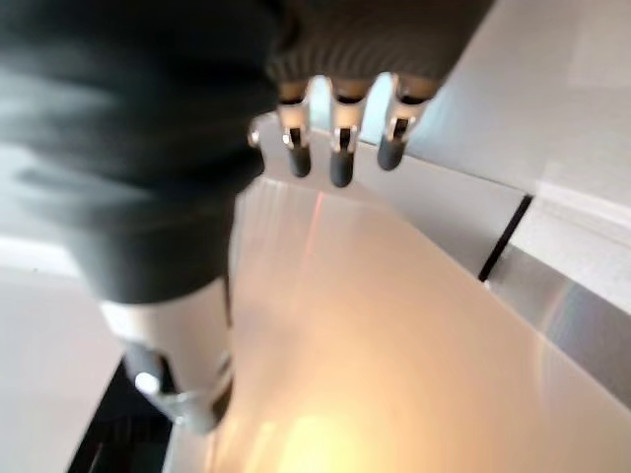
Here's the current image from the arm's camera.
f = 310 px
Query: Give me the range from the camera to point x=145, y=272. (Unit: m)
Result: 0.064 metres
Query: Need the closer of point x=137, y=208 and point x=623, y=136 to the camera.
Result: point x=137, y=208
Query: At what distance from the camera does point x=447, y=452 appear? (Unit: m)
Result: 0.166 metres
